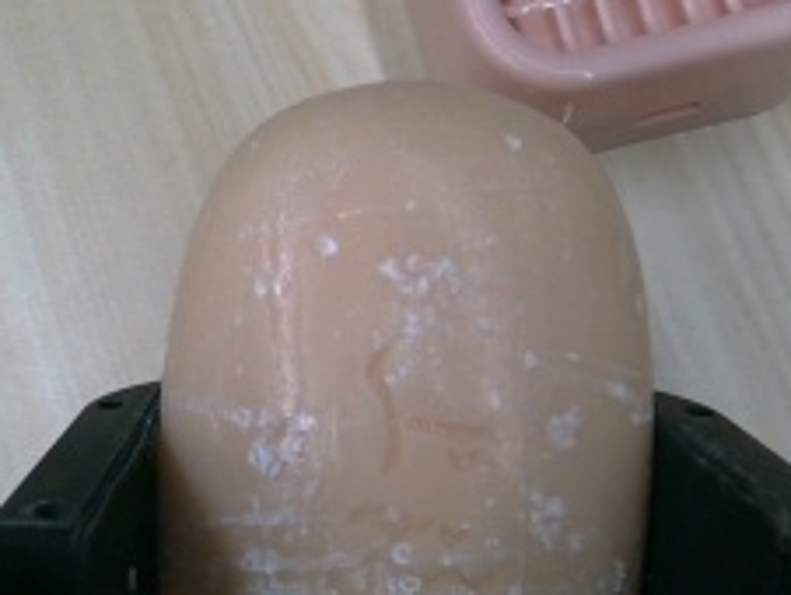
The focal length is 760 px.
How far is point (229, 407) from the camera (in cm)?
7.4
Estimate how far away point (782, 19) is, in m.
0.14
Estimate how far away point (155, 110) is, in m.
0.18
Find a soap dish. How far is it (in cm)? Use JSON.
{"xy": [645, 47], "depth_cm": 13.8}
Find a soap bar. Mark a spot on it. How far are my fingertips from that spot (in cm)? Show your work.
Where the fingertips would meet: pixel (377, 421), depth: about 11.2 cm
Soap bar: pixel (407, 379), depth: about 7.0 cm
Forward = object depth - fingertip depth = 7.0 - 11.2 = -4.2 cm
Right of the fingertips: about -0.1 cm
Down from the fingertips: about -0.6 cm
Straight-line distance = sqrt(forward^2 + right^2 + down^2) = sqrt((-4.2)^2 + (-0.1)^2 + (-0.6)^2) = 4.2 cm
